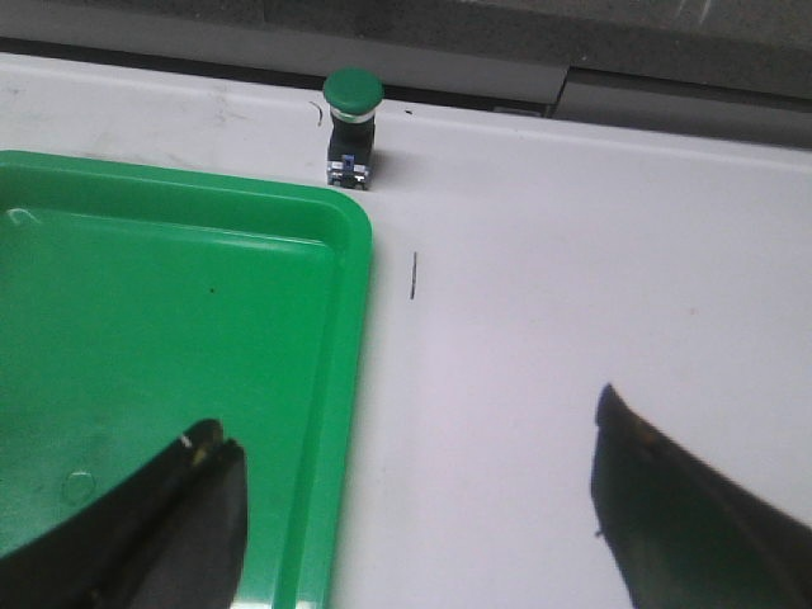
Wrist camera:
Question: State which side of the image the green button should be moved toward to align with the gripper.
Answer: right

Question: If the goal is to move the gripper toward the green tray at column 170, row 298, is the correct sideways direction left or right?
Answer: left

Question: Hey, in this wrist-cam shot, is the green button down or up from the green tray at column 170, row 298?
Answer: up

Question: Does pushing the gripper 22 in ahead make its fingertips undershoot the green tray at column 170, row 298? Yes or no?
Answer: no

